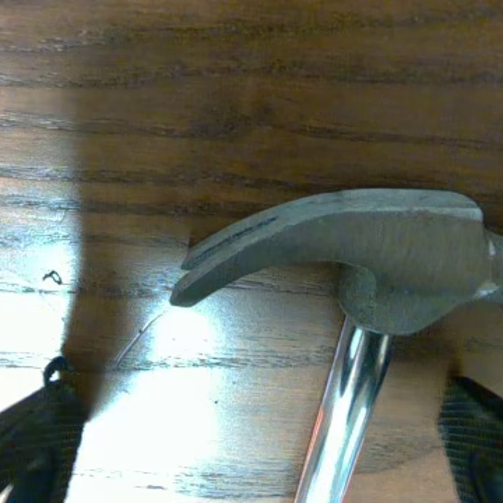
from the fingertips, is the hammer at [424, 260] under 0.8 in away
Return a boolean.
False
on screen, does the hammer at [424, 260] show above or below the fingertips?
Above
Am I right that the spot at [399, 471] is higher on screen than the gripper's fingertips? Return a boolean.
False
